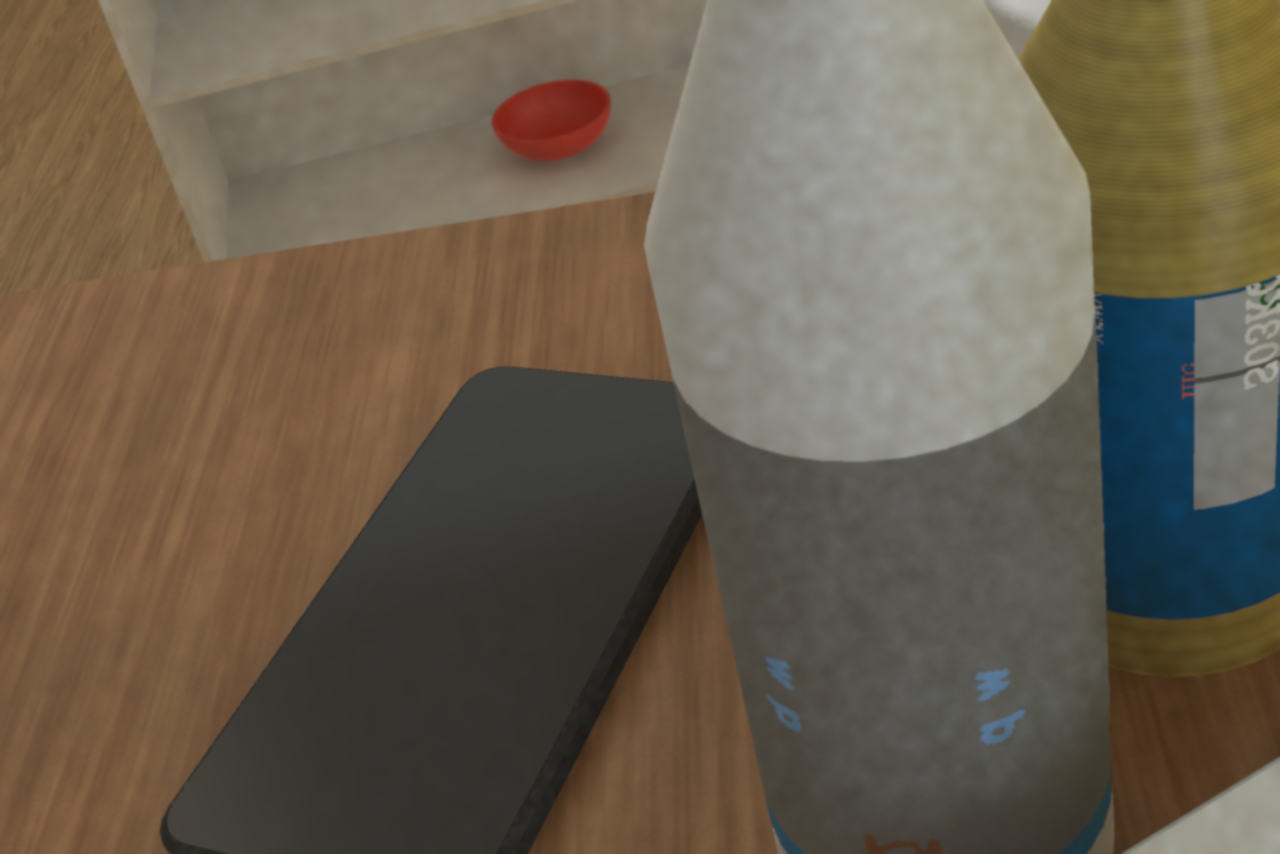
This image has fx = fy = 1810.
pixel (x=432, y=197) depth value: 1464 millimetres
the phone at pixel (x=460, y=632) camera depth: 363 millimetres
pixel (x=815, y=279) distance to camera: 212 millimetres
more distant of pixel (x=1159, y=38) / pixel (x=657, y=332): Pixel (x=657, y=332)
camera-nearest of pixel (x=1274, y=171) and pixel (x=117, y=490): Pixel (x=1274, y=171)
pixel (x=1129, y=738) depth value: 322 millimetres
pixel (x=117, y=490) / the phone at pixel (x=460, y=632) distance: 118 millimetres
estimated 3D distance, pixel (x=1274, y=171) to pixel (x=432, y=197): 1233 millimetres
